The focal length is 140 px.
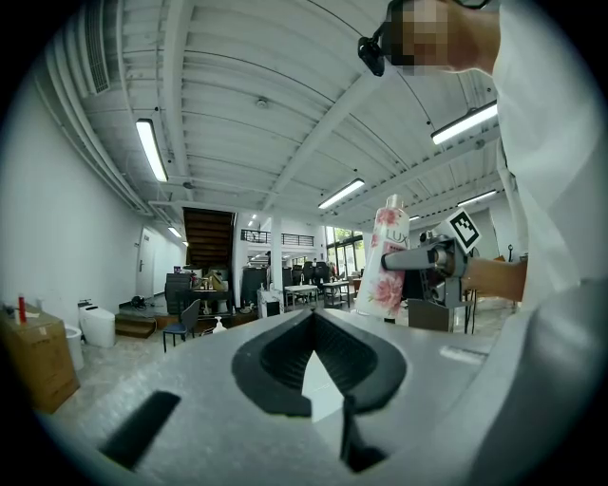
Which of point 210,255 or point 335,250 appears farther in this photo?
point 335,250

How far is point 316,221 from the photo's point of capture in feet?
14.424

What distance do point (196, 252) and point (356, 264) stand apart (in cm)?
572.3

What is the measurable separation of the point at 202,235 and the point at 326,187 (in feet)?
12.057

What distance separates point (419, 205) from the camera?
12.123 feet

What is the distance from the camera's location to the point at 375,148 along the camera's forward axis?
6.119 feet

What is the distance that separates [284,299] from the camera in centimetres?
349.9

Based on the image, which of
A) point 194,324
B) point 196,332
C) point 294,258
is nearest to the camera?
point 194,324

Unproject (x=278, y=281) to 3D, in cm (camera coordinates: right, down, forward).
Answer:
(-67.7, 98.3, 333.4)

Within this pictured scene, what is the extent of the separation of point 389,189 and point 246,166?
282.4cm

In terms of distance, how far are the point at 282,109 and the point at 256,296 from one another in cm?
354.1

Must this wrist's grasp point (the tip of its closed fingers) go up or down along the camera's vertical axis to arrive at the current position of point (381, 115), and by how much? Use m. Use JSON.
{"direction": "up", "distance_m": 1.607}

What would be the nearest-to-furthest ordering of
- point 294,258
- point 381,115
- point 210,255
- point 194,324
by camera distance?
1. point 381,115
2. point 194,324
3. point 210,255
4. point 294,258

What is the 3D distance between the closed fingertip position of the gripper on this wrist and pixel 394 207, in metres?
0.216

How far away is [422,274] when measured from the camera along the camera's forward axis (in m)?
0.208

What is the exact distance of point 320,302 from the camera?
4.120m

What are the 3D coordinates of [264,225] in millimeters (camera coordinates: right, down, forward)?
(-1728, -625, 5681)

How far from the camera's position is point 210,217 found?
344.4 centimetres

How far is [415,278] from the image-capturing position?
215 millimetres

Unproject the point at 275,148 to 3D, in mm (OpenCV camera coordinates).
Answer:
(-473, -1368, 1881)

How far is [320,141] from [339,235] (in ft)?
14.020

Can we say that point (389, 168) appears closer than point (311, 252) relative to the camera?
Yes

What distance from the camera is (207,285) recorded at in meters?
2.491

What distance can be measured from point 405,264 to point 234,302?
3650 millimetres

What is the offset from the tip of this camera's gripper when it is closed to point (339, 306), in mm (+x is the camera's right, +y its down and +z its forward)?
(960, 1895, 3868)

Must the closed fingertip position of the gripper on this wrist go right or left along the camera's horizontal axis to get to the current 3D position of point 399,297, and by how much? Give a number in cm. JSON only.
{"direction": "right", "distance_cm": 13.1}

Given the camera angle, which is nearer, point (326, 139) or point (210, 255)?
point (326, 139)
